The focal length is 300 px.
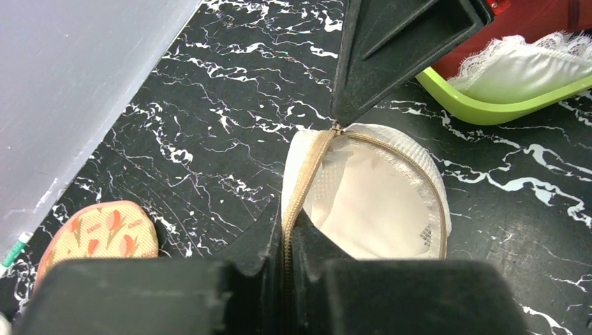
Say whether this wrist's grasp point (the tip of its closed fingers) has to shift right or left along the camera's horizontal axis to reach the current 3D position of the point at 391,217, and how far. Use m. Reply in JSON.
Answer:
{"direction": "right", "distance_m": 0.061}

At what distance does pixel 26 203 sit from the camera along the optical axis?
20.10 inches

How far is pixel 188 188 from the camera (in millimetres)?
448

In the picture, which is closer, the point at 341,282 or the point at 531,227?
the point at 341,282

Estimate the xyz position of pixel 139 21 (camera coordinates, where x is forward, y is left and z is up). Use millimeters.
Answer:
(535, 271, 266)

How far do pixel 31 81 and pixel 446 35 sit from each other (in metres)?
0.560

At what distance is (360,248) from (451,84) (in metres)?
0.229

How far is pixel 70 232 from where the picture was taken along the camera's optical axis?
1.425ft

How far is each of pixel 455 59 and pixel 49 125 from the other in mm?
598

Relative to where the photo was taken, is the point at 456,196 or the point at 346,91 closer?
the point at 346,91

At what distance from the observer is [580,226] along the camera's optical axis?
295 millimetres

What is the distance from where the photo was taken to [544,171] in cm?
32.0

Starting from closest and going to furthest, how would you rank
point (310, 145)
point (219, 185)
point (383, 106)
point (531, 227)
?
point (310, 145)
point (531, 227)
point (383, 106)
point (219, 185)

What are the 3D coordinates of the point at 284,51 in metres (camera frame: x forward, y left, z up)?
(0.486, 0.010, 0.192)

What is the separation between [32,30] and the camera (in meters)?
0.425

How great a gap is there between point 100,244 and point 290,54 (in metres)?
0.398

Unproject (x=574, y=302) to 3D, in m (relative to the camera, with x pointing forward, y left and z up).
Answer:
(0.277, -0.263, -0.123)

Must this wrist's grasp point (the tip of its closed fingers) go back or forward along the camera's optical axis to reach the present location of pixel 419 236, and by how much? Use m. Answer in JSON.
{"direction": "forward", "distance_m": 0.031}

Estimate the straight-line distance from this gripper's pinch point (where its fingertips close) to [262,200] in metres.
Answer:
0.259

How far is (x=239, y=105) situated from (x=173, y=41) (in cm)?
23.2

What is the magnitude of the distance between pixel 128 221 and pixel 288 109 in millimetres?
279

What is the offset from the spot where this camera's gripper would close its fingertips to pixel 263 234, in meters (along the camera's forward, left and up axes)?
(-0.051, 0.007, -0.002)

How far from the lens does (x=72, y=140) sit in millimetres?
527

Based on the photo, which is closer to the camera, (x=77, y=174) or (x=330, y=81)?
(x=330, y=81)

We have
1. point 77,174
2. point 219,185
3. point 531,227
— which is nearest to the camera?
point 531,227

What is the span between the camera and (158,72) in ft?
1.833

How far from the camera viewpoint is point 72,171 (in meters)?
0.534
